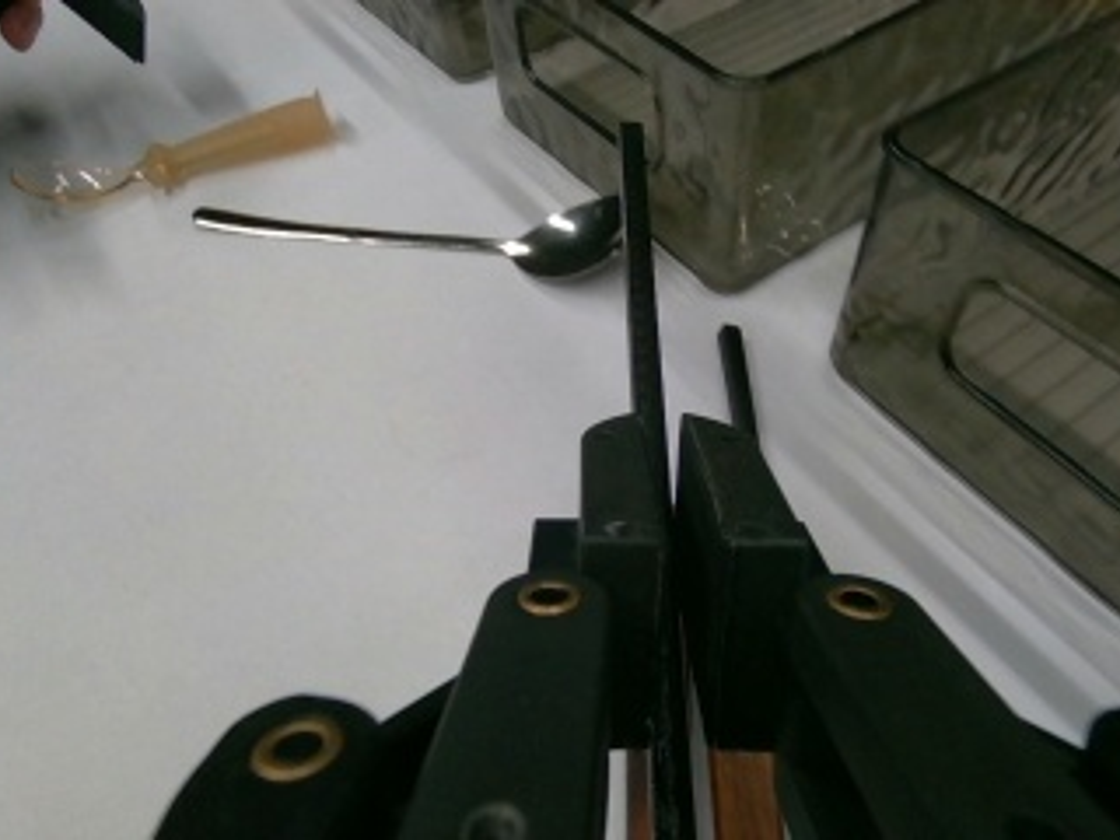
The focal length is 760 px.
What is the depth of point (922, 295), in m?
0.183
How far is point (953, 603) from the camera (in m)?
0.186
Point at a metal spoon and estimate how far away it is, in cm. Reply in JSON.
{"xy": [565, 246], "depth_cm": 25.5}
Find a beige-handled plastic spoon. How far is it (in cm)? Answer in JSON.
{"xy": [281, 131], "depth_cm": 31.8}
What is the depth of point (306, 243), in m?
0.290
